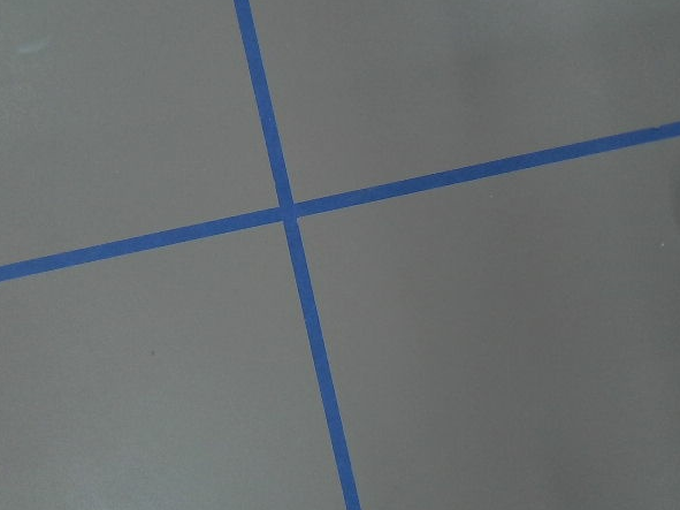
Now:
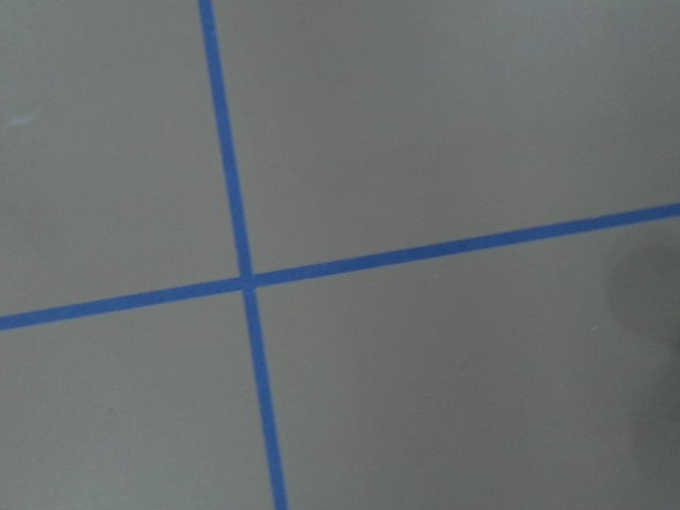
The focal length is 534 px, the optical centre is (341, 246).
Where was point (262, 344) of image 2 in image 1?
[308, 278]
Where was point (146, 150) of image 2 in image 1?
[171, 73]
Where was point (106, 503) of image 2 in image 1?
[153, 451]
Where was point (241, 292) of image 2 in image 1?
[282, 223]
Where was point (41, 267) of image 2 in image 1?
[67, 206]
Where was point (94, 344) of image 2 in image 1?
[130, 286]
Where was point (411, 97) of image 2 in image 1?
[455, 1]
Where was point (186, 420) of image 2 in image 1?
[232, 361]
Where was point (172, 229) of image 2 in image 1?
[204, 159]
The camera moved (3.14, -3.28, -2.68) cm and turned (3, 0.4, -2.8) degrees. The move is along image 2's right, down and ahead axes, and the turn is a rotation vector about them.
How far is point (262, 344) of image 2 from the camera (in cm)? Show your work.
Same point in image 1: (308, 278)
Lens distortion: small
Corrected for the turn = (308, 278) rotated by (-3, -0.4, 2.8) degrees = (302, 304)
Shift in x = 302 - 262 = 40 px
Pixels from centre = 302 - 341 = -39 px
Depth = (focal length * move right - pixels from centre * move ahead) / shift = (534 * 3.14 - (-39) * (-2.68)) / 40 = (1676.76 - 104.52) / 40 = 1572.24 / 40 = 39.3 cm
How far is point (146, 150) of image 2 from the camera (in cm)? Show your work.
Same point in image 1: (171, 73)
Lens distortion: small
Corrected for the turn = (171, 73) rotated by (-3, -0.4, 2.8) degrees = (177, 95)
Shift in y = 95 - 150 = -55 px
Pixels from centre = 95 - 246 = -151 px
Depth = (focal length * move down - pixels from centre * move ahead) / shift = (534 * (-3.28) - (-151) * (-2.68)) / (-55) = (-1751.52 - 404.68) / (-55) = -2156.2 / (-55) = 39.2 cm
